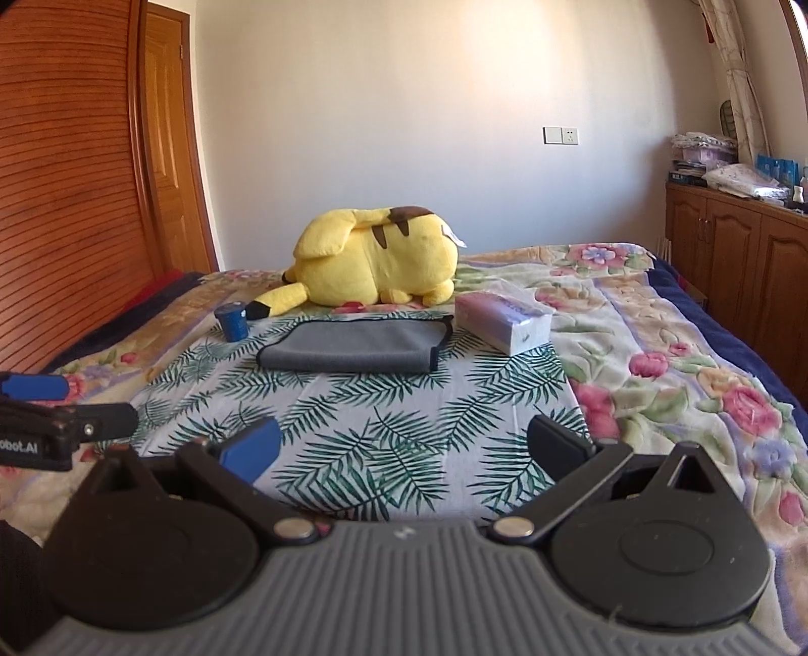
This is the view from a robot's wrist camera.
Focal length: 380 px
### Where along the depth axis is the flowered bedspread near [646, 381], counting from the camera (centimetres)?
Looks like 47 cm.

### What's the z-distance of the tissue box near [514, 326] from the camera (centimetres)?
About 53 cm from the camera.

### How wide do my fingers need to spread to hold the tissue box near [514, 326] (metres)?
About 0.09 m, judging by the image.

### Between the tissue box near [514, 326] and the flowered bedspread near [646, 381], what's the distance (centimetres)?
Around 23 cm.

